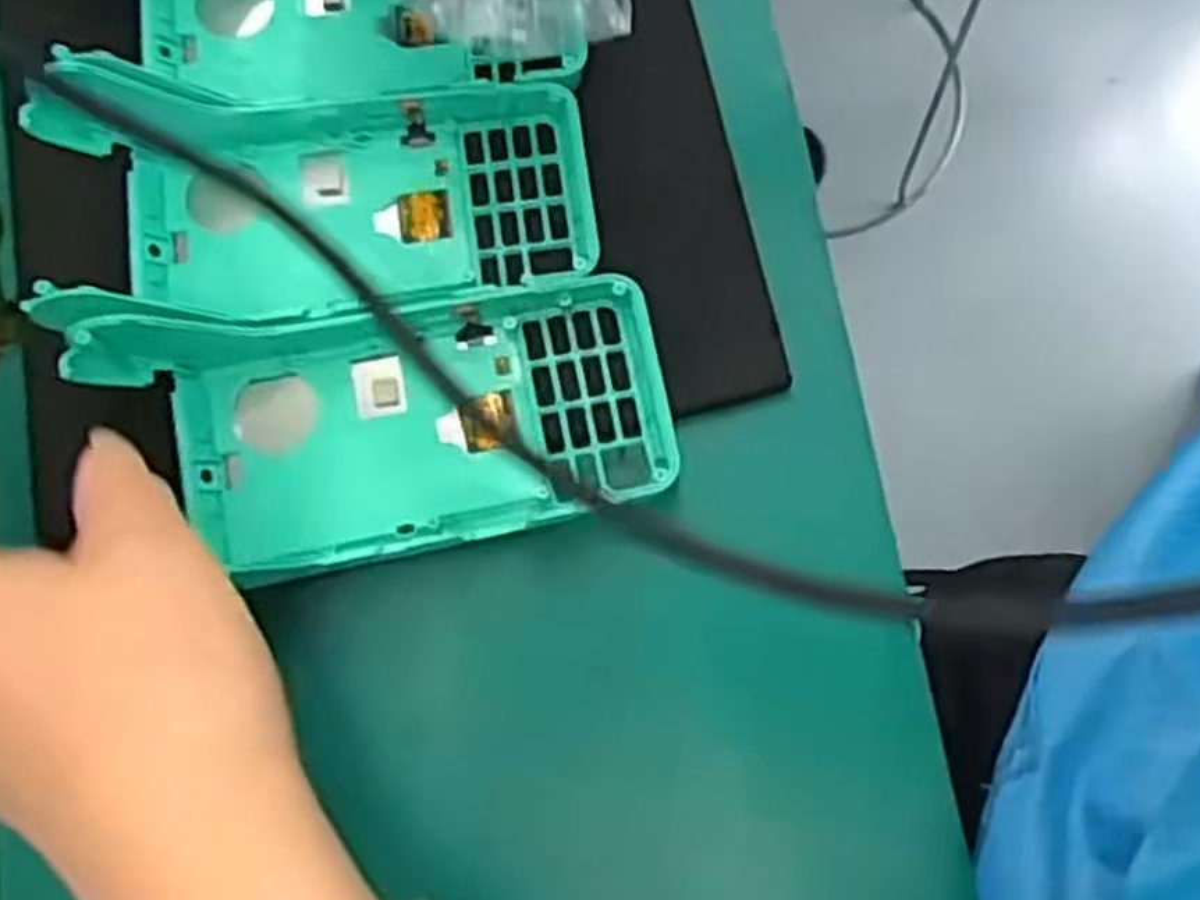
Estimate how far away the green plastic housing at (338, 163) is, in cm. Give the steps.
Opposite edges: (23, 129), (589, 167)
Real size ≈ 18.4 cm
Apparent size = √((589 − 23)² + (167 − 129)²) = 567 px
Focal length ≈ 1120 px
Depth = focal length × real size / apparent size = 1120 × 18.4 / 567 = 36.3 cm
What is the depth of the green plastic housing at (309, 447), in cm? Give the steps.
Opposite edges: (59, 376), (658, 364)
Real size ≈ 18.1 cm
Apparent size = √((658 − 59)² + (376 − 364)²) = 599 px
Depth = focal length × real size / apparent size = 1120 × 18.1 / 599 = 33.8 cm
